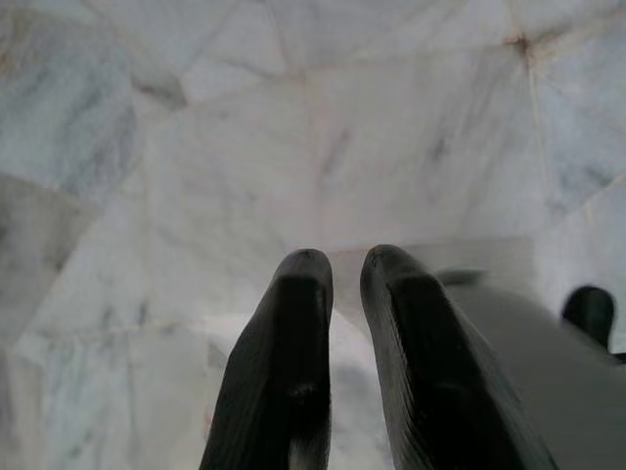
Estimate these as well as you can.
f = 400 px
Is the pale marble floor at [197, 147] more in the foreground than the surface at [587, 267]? no
